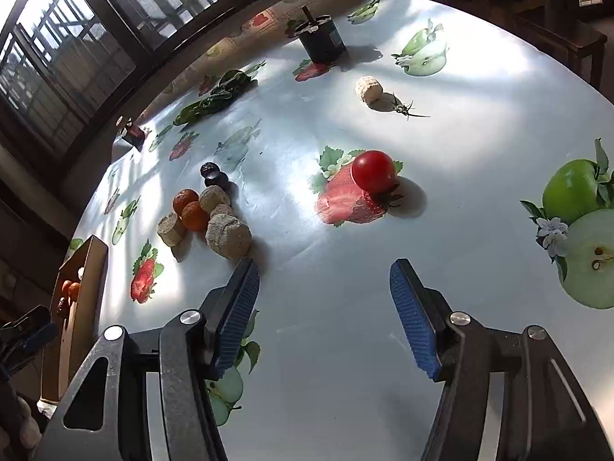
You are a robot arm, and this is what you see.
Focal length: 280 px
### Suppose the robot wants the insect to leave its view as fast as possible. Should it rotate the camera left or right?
Left

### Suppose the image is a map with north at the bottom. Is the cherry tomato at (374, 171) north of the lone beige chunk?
Yes

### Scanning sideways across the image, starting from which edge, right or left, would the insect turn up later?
Left

